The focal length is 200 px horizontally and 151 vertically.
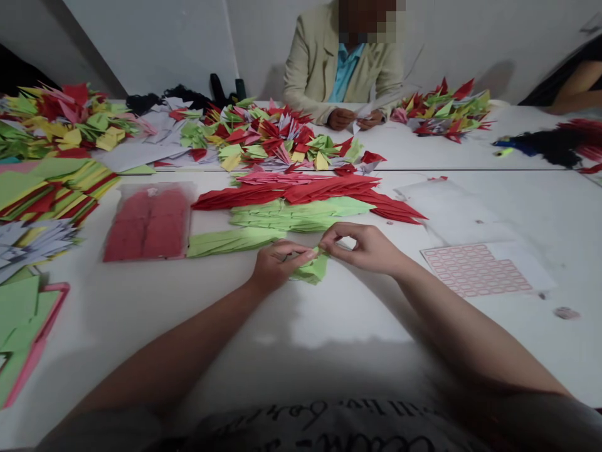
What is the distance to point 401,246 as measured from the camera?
0.422 metres

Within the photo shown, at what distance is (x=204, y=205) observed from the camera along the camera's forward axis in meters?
0.412

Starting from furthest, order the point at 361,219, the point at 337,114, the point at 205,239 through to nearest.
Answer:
1. the point at 337,114
2. the point at 361,219
3. the point at 205,239

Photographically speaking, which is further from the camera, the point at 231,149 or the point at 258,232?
the point at 231,149

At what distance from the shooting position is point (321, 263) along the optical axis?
314 millimetres

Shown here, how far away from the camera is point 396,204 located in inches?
17.93

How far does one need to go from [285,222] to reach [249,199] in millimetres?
96

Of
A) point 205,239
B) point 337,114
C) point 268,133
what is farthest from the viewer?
point 337,114

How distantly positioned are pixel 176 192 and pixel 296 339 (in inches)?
17.12

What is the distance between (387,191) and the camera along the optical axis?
51.9 cm

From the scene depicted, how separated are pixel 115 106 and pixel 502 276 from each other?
111.9 cm

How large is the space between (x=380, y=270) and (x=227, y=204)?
1.068 ft

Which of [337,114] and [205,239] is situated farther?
[337,114]

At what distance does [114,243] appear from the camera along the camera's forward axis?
0.340 m

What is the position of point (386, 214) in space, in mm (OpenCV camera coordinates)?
(188, -33, 447)

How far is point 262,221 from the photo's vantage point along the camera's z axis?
1.319ft

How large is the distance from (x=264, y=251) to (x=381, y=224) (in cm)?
29.1

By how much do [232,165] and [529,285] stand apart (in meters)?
0.703

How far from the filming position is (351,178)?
445mm

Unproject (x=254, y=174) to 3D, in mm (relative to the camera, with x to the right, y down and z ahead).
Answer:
(-101, -146, 419)

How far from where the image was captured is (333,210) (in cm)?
39.7

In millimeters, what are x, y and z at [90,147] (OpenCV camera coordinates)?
(-568, -280, 499)

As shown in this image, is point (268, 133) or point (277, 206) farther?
point (268, 133)
